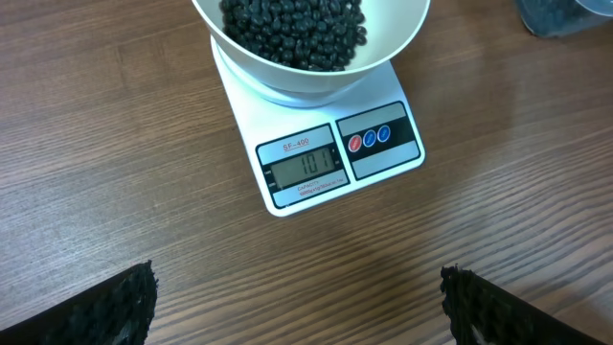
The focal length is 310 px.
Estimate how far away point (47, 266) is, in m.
0.234
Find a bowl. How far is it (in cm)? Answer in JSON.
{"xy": [395, 15], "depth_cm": 24.5}
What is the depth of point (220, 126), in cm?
27.6
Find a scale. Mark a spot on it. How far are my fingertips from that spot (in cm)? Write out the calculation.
Where the fingertips would meet: at (304, 283), depth ≈ 9.5 cm
Scale: at (332, 142), depth ≈ 26.8 cm
Ahead = object depth - fingertip depth = 26.8 - 9.5 = 17.3 cm
Right of the fingertips ≈ 2.2 cm
Down from the fingertips ≈ -6.0 cm
Distance = √(ahead² + right² + down²) = √(17.3² + 2.2² + (-6.0)²) = 18.4 cm
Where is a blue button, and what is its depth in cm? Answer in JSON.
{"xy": [384, 133], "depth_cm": 27.7}
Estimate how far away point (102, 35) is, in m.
0.274
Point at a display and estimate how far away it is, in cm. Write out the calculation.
Pixel: (307, 166)
Edge pixels: (274, 177), (330, 157)
Span in the image = √((330 - 274)² + (177 - 157)²) = 59 px
Physical span ≈ 5.1 cm
Distance from the camera = focal length · physical span / span in the image = 310 · 5.1 / 59 = 26.8 cm
